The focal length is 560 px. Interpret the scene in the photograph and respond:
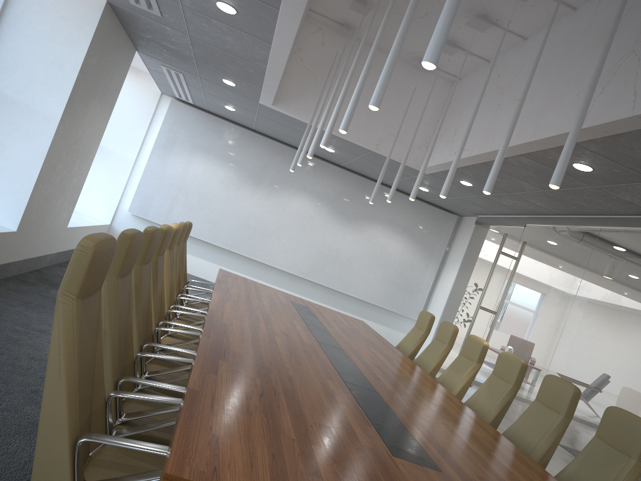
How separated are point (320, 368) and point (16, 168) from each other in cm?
466

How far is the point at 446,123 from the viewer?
863 centimetres

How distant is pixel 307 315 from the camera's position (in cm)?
653

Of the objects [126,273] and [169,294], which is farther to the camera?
[169,294]

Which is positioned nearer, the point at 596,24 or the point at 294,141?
the point at 596,24

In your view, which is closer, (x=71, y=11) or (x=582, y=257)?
(x=71, y=11)

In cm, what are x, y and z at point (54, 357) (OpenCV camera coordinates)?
(-104, 46, 218)

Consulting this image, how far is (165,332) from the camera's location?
199 inches

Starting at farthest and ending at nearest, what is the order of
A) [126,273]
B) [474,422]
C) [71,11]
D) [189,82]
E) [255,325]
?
[189,82] > [71,11] > [255,325] > [474,422] > [126,273]

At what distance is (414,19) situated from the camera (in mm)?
7416

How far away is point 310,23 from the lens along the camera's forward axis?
28.4 ft

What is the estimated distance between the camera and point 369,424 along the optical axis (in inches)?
119

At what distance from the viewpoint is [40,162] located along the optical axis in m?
6.47

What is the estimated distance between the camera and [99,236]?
2.33 meters

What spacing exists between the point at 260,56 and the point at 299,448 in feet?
16.7

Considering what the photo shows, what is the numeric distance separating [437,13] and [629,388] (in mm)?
4981

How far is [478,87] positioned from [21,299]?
6.41 meters

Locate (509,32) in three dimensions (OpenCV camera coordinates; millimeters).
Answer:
(2304, -2533, 6756)

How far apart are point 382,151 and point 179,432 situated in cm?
743

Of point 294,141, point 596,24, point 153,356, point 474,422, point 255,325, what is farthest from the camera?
point 294,141

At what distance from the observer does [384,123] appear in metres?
8.93

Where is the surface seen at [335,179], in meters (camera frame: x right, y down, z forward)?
(0.31, -1.30, 11.87)

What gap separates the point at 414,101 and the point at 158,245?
5.73 metres
